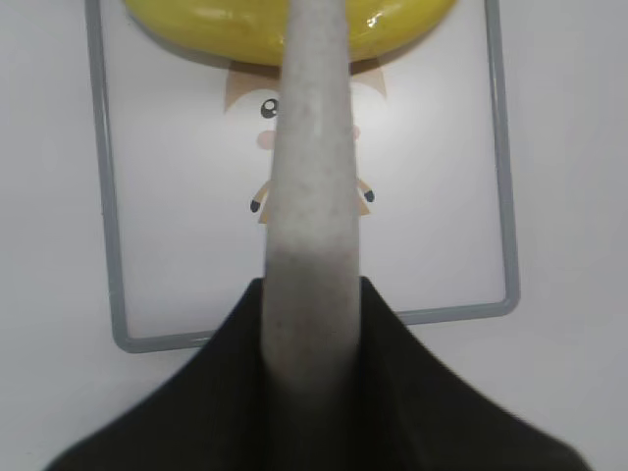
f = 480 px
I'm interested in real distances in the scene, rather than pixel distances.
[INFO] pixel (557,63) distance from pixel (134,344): 27.9 centimetres
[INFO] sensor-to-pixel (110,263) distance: 26.4 centimetres
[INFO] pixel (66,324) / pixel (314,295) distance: 23.3 centimetres
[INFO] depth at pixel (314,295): 8.5 centimetres
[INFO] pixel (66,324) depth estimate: 26.8 centimetres
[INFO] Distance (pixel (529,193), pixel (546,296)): 5.8 centimetres
